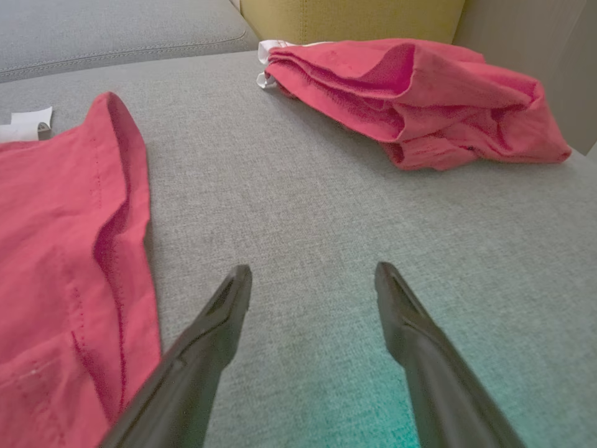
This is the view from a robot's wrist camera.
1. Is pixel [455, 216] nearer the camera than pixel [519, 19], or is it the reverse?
Pixel [455, 216] is the nearer one.
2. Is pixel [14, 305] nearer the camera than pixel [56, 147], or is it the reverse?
Pixel [14, 305] is the nearer one.
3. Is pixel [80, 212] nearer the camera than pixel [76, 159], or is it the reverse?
Pixel [80, 212] is the nearer one.
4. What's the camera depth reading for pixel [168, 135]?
That's 191 millimeters.
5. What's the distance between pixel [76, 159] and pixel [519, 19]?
About 584 millimeters apart.
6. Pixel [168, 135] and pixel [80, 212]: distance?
My estimate is 74 millimeters.
